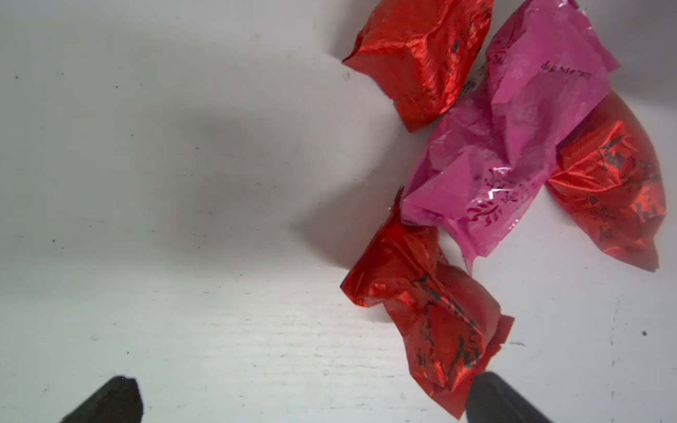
Say the depth of the spot at pixel (602, 300). (Unit: cm) Format: JSON

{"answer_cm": 22.6}

Looking at this photo, what's the depth of the spot at pixel (642, 197) in cm? Format: JSON

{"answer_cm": 18.5}

I want to know how far the spot at pixel (541, 408) is from the spot at pixel (642, 197). (Unit: cm) Format: JSON

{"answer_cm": 12.5}

